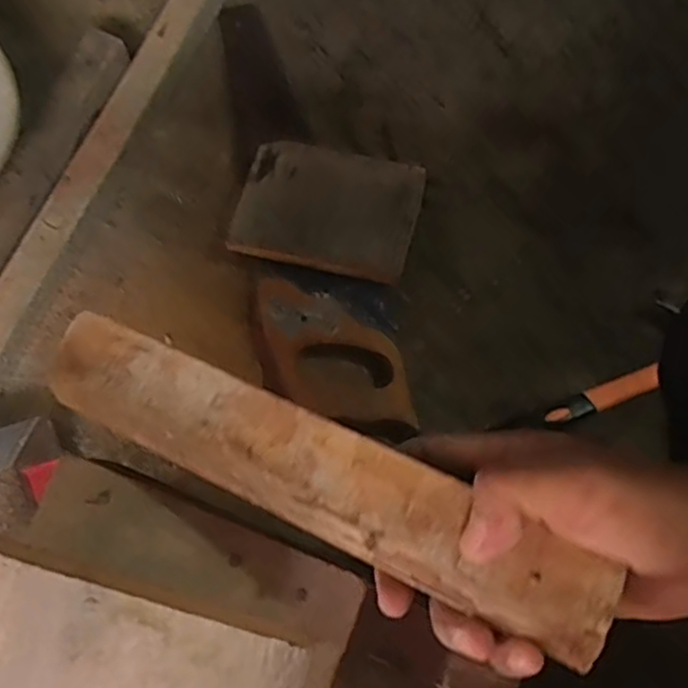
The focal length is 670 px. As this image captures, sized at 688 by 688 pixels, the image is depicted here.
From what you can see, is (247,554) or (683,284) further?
(683,284)

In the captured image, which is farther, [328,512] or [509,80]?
[509,80]

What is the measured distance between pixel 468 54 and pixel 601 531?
1.802 feet

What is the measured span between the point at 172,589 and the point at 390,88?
0.551 m

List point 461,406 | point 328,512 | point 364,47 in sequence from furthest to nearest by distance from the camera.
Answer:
point 364,47
point 461,406
point 328,512

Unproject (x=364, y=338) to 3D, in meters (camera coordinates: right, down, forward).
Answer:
(0.019, -0.006, 0.636)

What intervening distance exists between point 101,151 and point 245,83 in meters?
0.186

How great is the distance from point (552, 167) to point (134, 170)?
1.421 ft

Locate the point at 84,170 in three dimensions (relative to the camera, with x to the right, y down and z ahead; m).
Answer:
(-0.259, -0.173, 0.673)

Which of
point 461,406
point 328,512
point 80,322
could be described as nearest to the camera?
point 328,512

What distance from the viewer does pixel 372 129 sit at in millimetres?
706

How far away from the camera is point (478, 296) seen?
2.215 feet

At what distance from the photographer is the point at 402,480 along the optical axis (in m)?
0.296

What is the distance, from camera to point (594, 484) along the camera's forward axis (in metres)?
0.257

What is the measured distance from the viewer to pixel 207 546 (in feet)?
1.183

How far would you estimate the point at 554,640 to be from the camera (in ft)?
0.888

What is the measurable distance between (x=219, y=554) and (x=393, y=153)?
47.0 centimetres

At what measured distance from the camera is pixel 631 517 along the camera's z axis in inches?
10.09

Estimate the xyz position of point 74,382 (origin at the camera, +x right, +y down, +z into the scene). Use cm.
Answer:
(-13.8, 2.0, 34.6)

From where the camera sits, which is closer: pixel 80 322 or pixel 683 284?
pixel 80 322

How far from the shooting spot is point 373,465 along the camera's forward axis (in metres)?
0.300

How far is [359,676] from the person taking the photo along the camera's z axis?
1.246 ft

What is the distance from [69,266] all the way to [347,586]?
0.494m
